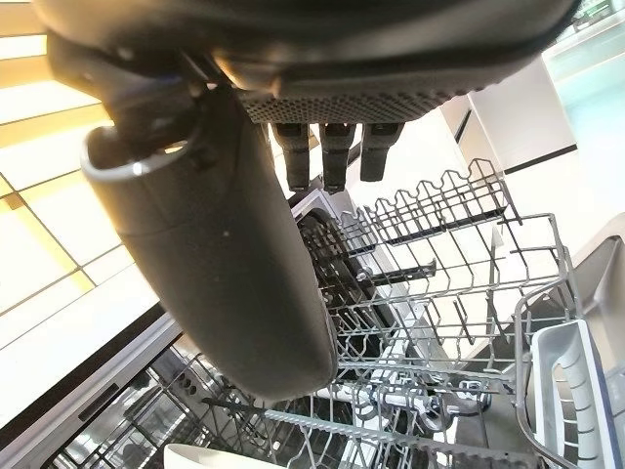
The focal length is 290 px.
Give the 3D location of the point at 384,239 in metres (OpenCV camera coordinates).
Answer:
(0.125, -0.006, 0.504)

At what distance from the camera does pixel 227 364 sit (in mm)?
76

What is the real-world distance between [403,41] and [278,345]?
6.7 cm

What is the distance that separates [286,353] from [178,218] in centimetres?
4.4

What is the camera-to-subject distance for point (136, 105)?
4.5cm

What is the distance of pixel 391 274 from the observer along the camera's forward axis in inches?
21.42

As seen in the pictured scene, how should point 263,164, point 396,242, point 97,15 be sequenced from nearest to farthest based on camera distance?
1. point 97,15
2. point 263,164
3. point 396,242

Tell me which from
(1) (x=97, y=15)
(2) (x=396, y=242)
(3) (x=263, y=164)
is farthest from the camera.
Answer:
(2) (x=396, y=242)

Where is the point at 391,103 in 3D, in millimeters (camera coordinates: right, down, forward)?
(17, -31, 65)

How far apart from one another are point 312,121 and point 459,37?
42 mm

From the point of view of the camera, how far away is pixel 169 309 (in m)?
0.067

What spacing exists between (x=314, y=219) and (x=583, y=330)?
1.293ft

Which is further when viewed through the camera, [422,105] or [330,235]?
[330,235]

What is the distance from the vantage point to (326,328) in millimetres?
88

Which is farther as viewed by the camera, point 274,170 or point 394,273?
point 394,273

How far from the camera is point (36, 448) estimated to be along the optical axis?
0.208 m

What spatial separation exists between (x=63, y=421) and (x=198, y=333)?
0.252 m

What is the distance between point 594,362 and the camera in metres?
0.236

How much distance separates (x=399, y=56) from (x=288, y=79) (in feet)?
0.058

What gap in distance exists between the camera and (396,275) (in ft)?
1.788

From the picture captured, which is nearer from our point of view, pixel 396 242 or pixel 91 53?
pixel 91 53

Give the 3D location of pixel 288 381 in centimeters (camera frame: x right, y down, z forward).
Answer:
(-0.6, 3.9, 8.3)

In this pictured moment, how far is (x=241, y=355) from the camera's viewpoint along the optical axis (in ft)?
0.242
